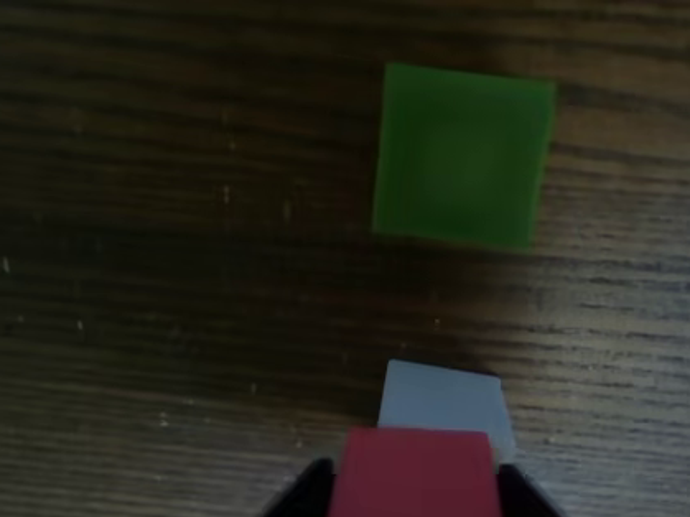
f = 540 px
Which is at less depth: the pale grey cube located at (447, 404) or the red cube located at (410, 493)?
red cube
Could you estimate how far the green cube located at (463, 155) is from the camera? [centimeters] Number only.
8.2
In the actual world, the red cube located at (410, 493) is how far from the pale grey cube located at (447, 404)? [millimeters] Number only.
33
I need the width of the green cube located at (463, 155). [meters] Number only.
0.025
